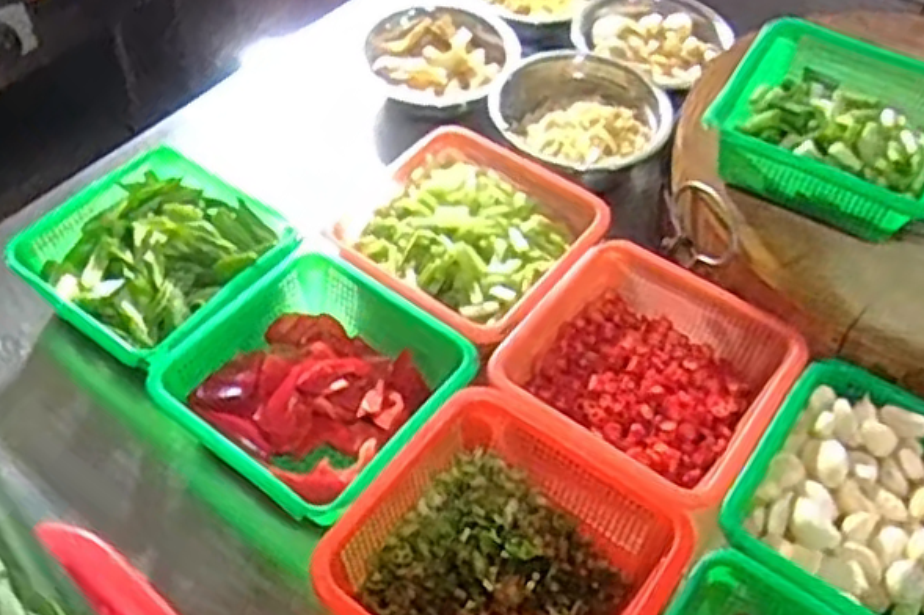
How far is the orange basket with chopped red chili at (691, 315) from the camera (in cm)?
67.6
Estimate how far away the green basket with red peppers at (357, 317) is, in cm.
66.0
